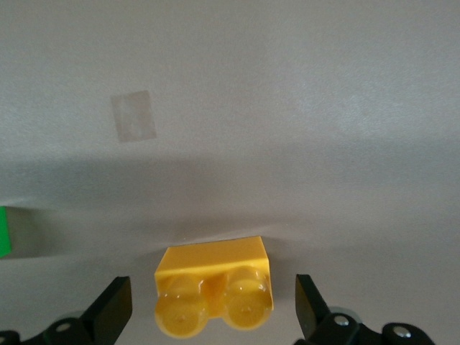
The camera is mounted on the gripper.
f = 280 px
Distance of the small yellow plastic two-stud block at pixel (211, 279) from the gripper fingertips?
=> Looks like 0.5 in.
